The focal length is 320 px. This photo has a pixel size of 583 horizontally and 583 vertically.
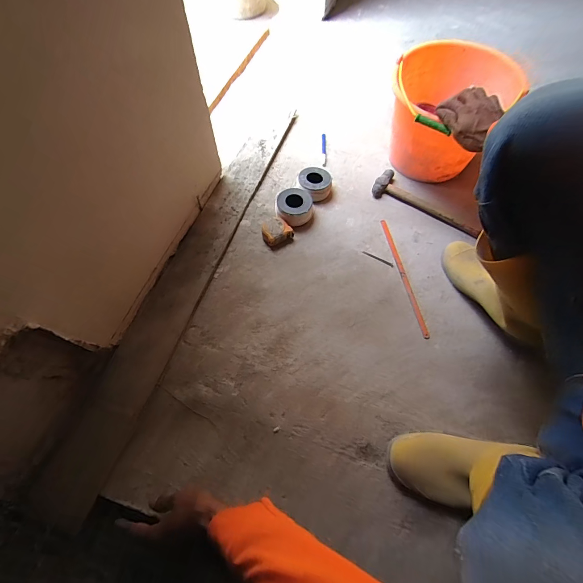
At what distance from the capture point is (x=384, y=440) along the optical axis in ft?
1.837

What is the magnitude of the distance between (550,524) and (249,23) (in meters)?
1.722

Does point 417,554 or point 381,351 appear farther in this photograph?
point 381,351

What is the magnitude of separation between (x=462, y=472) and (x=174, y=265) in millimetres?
659

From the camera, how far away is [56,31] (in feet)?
1.858

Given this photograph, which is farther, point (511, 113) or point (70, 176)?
point (70, 176)

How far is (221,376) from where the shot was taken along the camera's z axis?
61.1 cm

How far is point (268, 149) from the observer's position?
0.877 metres

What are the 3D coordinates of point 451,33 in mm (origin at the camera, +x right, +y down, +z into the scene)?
(627, -1007, 1252)

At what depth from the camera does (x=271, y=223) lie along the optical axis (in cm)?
74.2

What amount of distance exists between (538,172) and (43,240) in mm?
868

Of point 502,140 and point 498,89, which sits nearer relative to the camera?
point 502,140

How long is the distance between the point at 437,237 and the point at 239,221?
0.473 meters

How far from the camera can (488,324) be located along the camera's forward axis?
0.644m

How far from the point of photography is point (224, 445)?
22.07 inches

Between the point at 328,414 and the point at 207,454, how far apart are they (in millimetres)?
223

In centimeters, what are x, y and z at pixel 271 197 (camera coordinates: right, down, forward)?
(-5.1, -24.3, 82.6)

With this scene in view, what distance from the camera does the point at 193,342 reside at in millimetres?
639

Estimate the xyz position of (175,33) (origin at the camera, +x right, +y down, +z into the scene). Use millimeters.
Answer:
(-197, -439, 544)

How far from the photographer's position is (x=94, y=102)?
0.646 meters

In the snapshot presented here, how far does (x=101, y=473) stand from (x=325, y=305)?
499 mm

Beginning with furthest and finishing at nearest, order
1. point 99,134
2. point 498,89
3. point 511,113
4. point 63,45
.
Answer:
point 498,89
point 99,134
point 63,45
point 511,113

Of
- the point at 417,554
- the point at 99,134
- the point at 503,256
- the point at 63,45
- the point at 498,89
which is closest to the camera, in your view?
the point at 503,256
